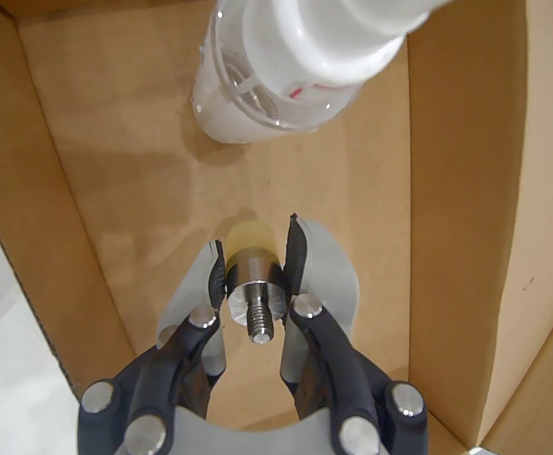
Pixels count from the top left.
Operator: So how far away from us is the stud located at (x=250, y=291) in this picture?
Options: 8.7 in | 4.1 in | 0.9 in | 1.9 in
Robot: 4.1 in
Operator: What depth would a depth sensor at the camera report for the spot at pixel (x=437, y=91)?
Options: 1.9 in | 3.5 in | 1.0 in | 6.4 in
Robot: 6.4 in
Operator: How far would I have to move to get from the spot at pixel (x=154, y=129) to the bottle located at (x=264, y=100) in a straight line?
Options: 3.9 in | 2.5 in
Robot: 3.9 in
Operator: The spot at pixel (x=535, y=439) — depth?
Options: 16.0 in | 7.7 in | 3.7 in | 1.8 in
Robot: 7.7 in
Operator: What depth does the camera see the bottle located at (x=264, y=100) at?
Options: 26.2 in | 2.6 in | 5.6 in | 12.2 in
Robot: 2.6 in
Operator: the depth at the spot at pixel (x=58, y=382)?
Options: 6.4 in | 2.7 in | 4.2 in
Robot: 6.4 in
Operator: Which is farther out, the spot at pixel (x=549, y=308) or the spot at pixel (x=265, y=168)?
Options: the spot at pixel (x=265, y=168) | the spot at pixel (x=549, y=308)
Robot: the spot at pixel (x=549, y=308)
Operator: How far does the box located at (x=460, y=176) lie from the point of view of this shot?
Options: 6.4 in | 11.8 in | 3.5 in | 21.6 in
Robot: 6.4 in
